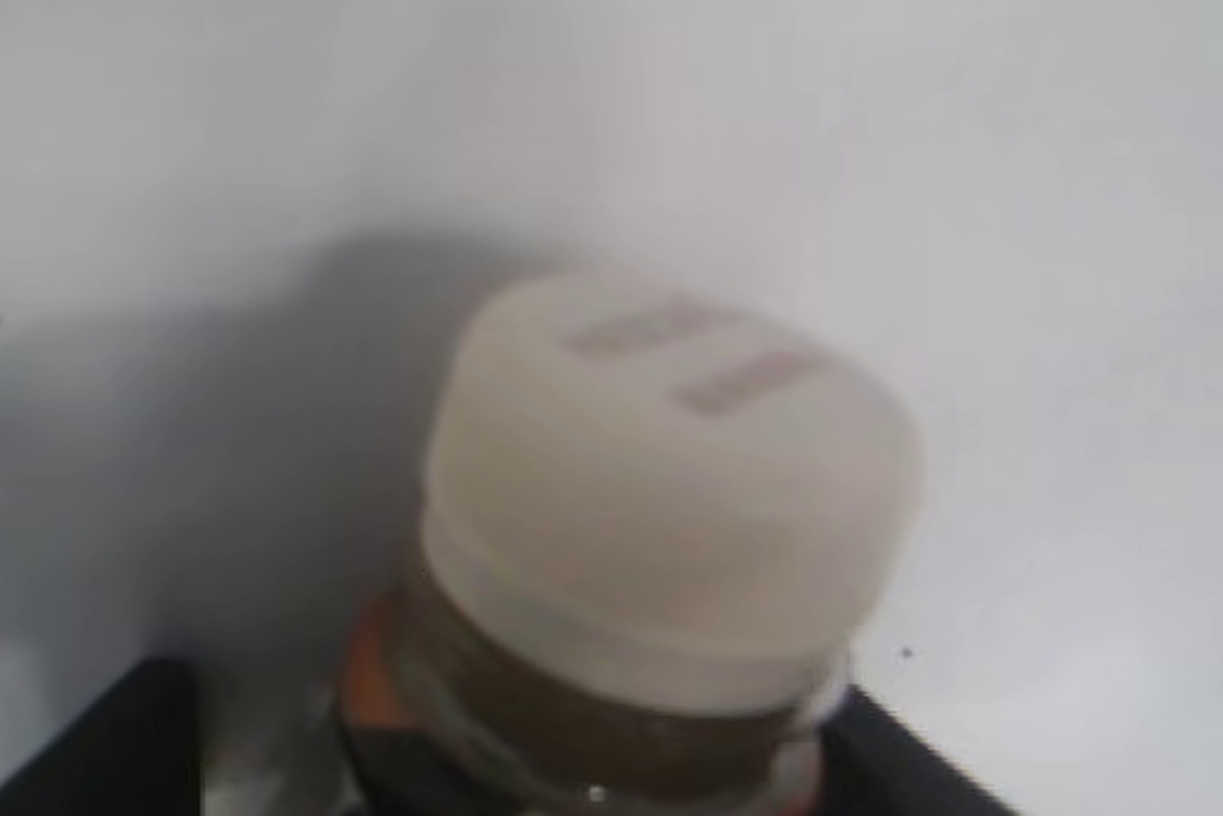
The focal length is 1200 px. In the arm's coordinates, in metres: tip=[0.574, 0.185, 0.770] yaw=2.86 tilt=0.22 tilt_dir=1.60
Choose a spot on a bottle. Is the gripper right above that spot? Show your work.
Bottle: at (587, 695)
Going straight down, the gripper lands at: (477, 697)
Offset right in the image ≈ 0.003 m
Offset up in the image ≈ 0.036 m
Image right, in the arm's axes = (cos(yaw), sin(yaw)) = (cos(2.86), sin(2.86)) = (-0.961, 0.278)
Image up, in the arm's axes = (-sin(yaw), cos(yaw)) = (-0.278, -0.961)
Move = offset right · image right + offset up · image up = 0.003 · (-0.961, 0.278) + 0.036 · (-0.278, -0.961) = (-0.013, -0.034) m
Target = tip + move = (0.574, 0.185) + (-0.013, -0.034) = (0.561, 0.151) m
Length of the move = √((-0.013)² + (-0.034)²) = 0.036 m
Lined up (within 0.02 m)? 0.036 ≥ 0.02, so no
